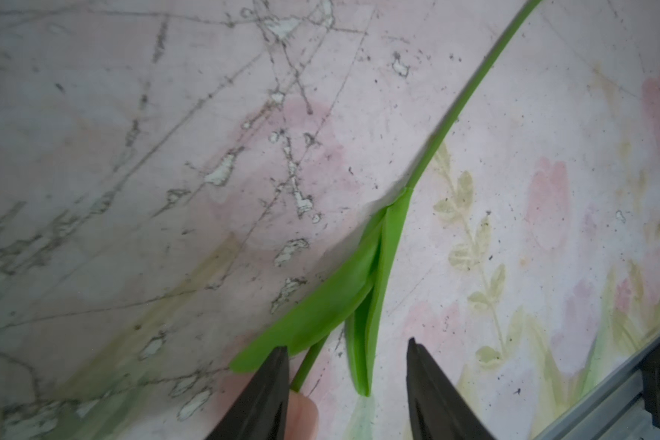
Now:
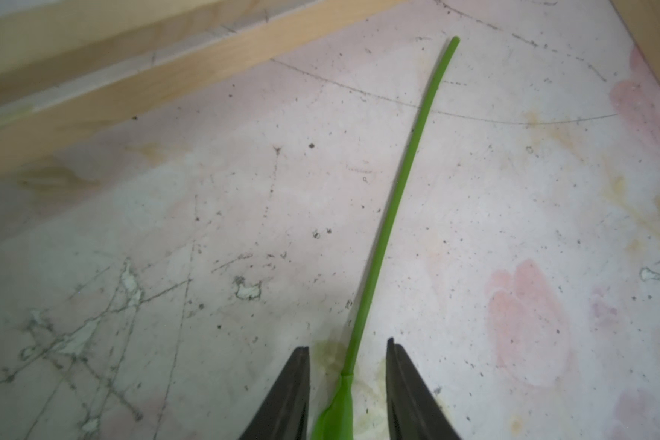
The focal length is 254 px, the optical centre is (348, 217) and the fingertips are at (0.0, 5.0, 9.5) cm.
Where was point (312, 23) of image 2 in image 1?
out of view
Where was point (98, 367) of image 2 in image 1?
[292, 57]
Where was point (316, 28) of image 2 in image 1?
out of view
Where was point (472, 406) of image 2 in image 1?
[503, 235]
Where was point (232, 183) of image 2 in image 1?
out of view
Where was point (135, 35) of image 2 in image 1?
out of view
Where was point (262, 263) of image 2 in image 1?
[414, 53]
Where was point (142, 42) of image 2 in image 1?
out of view
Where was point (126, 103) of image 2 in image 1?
out of view
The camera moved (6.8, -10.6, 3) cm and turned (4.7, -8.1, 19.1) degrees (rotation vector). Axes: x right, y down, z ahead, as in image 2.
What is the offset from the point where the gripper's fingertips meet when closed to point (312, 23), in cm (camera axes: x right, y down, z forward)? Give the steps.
Match in image 1: out of view, so can't triangulate
Depth by eye ≈ 11.9 cm
Right of the camera ≈ -1.7 cm
Down from the camera ≈ -8.6 cm
From the fingertips = (right, down, depth) - fingertips = (-1.7, -8.6, 11.9) - (0.0, 5.0, 9.5) = (-1.7, -13.6, 2.4) cm
If I closed now, would that point be between the fingertips? no
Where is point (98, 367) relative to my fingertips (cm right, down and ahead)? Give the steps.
Match in image 1: (292, 57)
Lens distortion: small
With the camera's turn undone = (292, 57) rotated by (-4.7, 8.1, -19.1) degrees = (288, 108)
Shift in y = 108 - 367 = -259 px
Pixels from centre = 108 - 217 = -109 px
Depth = (focal length · move down - pixels from centre · move ahead) / shift = (254 · (-10.6) - (-109) · 3) / (-259) = (-2692.4 - (-327)) / (-259) = -2365.4 / (-259) = 9.1 cm
Right of the camera ≈ -9.0 cm
Down from the camera ≈ 5.1 cm
From the fingertips = (right, down, depth) - fingertips = (-9.0, 5.1, 9.1) - (0.0, 5.0, 9.5) = (-9.0, 0.1, -0.4) cm
If I closed now, would that point be between the fingertips? no
